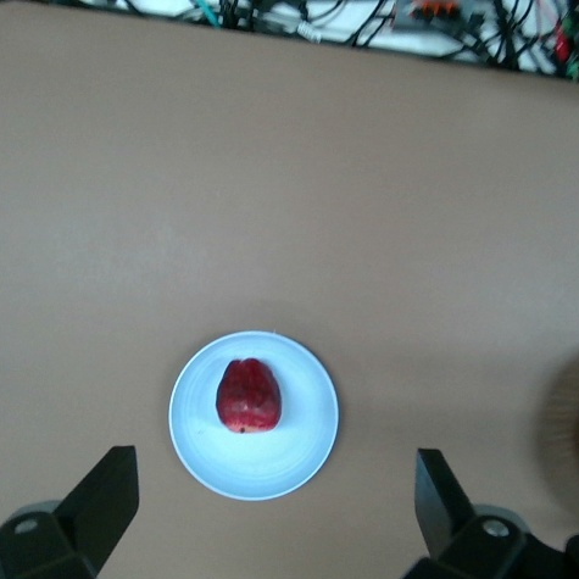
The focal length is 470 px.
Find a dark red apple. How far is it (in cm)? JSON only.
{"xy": [249, 393], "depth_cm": 50.9}
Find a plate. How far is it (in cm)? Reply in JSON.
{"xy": [251, 466], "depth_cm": 57.0}
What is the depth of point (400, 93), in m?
0.59
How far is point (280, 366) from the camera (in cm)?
57.2
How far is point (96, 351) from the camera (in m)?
0.58
